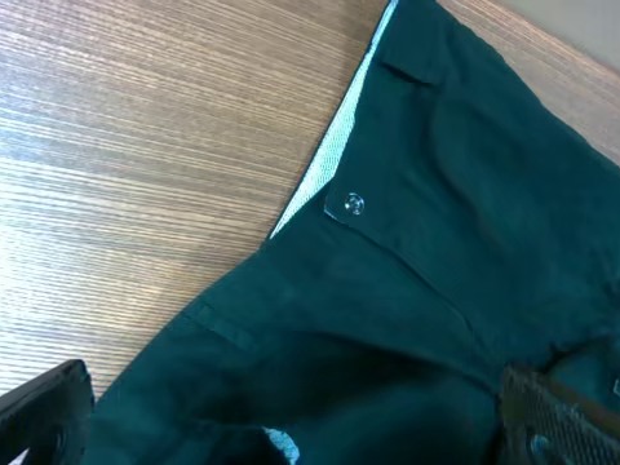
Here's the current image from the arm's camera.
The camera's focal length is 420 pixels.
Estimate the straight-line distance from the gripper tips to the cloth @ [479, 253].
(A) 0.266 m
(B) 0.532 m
(A)
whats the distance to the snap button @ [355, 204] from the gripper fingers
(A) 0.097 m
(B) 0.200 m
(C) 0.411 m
(B)
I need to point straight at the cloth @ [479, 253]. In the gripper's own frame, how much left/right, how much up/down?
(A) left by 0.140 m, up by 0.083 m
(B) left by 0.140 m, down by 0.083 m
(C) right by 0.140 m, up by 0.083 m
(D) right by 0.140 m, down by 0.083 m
(D)
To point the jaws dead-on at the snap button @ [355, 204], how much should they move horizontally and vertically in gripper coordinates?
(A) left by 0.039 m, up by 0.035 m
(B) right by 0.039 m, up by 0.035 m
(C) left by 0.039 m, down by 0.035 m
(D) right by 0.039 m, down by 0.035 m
(D)
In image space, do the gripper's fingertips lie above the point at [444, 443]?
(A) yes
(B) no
(A)
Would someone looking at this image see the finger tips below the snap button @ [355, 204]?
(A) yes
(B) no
(A)
